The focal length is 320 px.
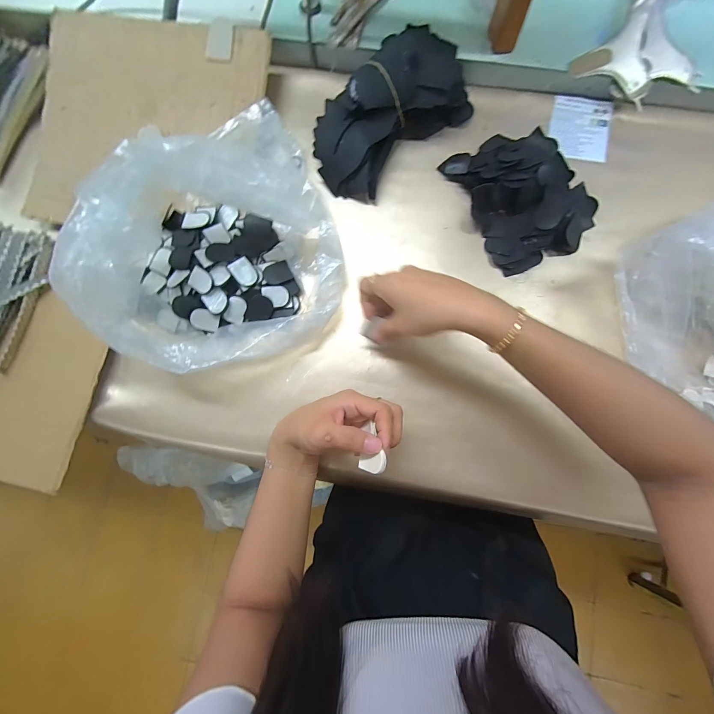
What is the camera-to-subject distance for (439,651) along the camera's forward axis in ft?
0.762

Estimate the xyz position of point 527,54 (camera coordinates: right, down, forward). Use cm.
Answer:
(22.0, -39.2, 41.2)

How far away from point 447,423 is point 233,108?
475mm

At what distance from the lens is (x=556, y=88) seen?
1.361ft

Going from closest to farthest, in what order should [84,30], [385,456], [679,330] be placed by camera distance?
[385,456]
[679,330]
[84,30]

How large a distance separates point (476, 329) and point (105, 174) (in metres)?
0.334

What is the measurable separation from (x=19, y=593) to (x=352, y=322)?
5.679ft

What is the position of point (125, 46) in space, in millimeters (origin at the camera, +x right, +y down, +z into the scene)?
(-298, -400, 411)

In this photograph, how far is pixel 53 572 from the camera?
1184 millimetres

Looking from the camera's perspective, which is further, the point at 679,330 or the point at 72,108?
the point at 72,108

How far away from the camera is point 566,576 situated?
1020 mm

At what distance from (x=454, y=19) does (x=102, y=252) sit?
1.699 feet

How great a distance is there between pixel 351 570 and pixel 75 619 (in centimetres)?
157.0

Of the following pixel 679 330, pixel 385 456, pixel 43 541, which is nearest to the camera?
pixel 385 456

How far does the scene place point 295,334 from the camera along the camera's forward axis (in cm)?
38.3

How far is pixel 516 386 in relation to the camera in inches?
14.02

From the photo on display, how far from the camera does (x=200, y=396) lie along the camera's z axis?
0.393 metres

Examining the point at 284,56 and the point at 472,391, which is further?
the point at 284,56

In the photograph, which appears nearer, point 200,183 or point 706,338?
point 200,183

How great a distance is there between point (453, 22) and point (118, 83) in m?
0.446

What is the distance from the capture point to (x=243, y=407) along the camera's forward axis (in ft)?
1.308

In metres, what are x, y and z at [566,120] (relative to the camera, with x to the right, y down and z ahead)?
(0.273, -0.309, 0.415)

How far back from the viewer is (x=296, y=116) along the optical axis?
432mm
